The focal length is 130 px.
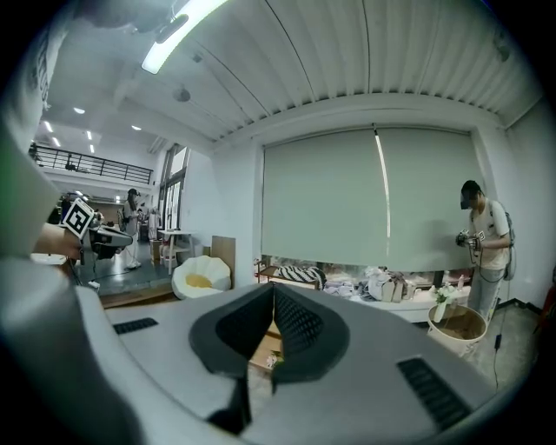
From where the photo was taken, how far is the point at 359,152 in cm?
143.4

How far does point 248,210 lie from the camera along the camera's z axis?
6.427 ft

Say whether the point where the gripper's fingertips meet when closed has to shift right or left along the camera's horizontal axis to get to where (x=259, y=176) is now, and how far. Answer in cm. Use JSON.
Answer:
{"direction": "left", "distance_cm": 26.8}

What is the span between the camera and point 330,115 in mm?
1403

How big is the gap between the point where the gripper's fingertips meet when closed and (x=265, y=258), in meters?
2.180

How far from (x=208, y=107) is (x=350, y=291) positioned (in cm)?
312.3

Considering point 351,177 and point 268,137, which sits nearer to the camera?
point 351,177

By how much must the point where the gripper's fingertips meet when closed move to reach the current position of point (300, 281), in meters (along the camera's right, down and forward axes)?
(0.239, 0.546, 1.109)

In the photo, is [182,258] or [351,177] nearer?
[351,177]

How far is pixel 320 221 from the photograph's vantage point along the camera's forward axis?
1.657m

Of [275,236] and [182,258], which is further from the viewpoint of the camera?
[182,258]

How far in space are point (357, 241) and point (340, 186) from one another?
27.93 inches

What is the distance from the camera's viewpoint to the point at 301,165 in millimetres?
1803

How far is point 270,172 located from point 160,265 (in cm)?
294.9

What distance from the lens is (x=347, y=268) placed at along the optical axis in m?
1.686

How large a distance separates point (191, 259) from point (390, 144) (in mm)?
3403

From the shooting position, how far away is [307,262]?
1.859 m

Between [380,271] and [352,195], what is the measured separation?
98.0 centimetres

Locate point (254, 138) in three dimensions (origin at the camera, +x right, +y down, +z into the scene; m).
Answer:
(-0.376, -1.372, 1.992)

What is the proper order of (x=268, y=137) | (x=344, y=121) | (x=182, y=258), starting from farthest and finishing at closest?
(x=182, y=258)
(x=268, y=137)
(x=344, y=121)

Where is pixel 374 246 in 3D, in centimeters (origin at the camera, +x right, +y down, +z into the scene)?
(116.5, 31.0, 133.5)

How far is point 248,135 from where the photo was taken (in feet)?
6.316

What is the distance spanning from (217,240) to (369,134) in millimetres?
2913

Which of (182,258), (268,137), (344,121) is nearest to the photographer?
(344,121)

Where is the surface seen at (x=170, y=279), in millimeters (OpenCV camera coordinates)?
(-1770, 992, 1744)

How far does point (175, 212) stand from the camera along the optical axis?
12.502 feet

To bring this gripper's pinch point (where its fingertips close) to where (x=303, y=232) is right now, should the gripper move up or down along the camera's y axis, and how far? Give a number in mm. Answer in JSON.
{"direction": "down", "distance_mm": 113}
